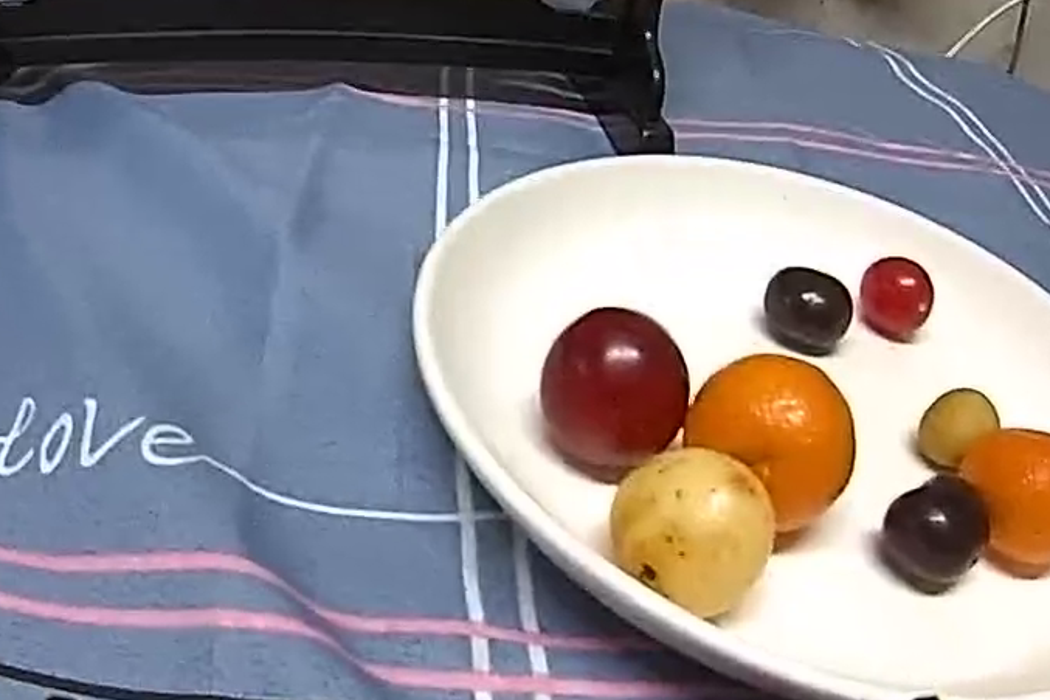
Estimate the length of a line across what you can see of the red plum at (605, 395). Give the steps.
Actual span ~ 4.2 cm
Edge pixels: (546, 440), (675, 343)
Apparent span = sqrt((675 - 546)**2 + (440 - 343)**2) = 161 px
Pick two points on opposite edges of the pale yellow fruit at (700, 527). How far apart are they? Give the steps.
Actual span ~ 3.8 cm
Edge pixels: (624, 477), (765, 570)
Apparent span = sqrt((765 - 624)**2 + (570 - 477)**2) = 169 px
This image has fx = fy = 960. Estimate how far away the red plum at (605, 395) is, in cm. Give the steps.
Depth = focal length * actual span / apparent span = 960 * 4.2 / 161 = 25.0 cm
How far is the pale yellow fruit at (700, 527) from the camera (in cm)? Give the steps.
Depth = focal length * actual span / apparent span = 960 * 3.8 / 169 = 21.6 cm
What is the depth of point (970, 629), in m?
0.23
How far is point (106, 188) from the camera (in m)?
0.35
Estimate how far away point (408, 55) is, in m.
0.43
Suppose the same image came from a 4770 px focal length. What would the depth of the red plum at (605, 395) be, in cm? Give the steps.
Depth = focal length * actual span / apparent span = 4770 * 4.2 / 161 = 124.4 cm
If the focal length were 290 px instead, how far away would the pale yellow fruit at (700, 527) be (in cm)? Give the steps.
Depth = focal length * actual span / apparent span = 290 * 3.8 / 169 = 6.5 cm
